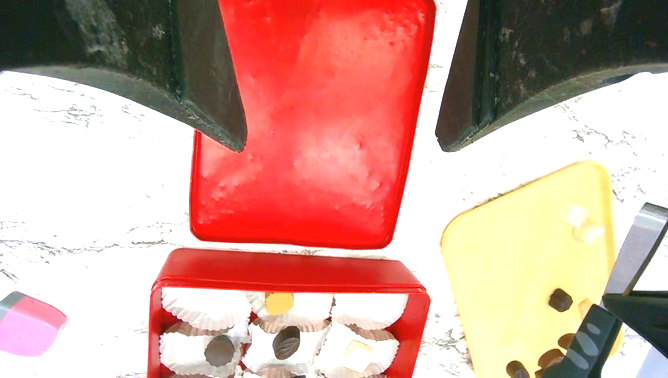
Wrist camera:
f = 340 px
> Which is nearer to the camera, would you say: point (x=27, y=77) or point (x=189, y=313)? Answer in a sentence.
Point (x=27, y=77) is the nearer one.
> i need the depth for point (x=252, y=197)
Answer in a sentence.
The depth is 323 mm.
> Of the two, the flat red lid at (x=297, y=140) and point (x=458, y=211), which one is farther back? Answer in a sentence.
Point (x=458, y=211) lies farther out.
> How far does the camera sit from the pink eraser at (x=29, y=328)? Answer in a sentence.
It's about 293 mm away.
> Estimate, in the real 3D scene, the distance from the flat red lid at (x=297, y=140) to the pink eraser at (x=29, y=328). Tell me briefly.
approx 284 mm
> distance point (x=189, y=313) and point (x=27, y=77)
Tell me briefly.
Just about 238 mm.
